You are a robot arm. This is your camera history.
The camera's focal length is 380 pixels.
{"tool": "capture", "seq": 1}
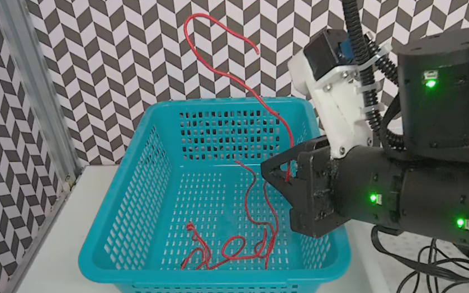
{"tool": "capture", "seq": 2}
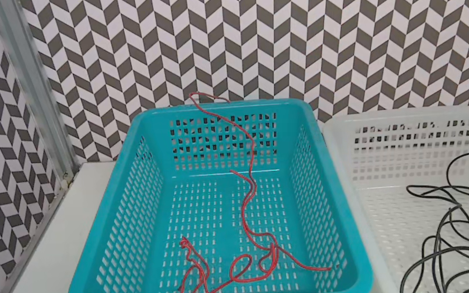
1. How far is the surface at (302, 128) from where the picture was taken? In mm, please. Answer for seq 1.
around 589 millimetres
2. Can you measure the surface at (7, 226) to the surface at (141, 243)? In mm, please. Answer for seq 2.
around 235 millimetres
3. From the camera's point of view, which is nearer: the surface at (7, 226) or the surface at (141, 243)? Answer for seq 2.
the surface at (141, 243)
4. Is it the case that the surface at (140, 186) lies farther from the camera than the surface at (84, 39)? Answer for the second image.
no
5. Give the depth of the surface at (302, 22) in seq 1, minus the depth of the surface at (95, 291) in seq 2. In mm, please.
277 millimetres
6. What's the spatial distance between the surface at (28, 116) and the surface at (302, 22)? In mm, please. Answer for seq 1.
around 466 millimetres
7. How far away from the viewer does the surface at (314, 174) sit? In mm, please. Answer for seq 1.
around 307 millimetres
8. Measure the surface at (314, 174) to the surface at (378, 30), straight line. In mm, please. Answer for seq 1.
around 395 millimetres
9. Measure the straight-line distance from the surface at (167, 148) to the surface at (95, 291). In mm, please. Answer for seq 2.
around 303 millimetres
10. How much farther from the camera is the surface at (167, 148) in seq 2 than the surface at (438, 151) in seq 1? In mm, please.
379 millimetres
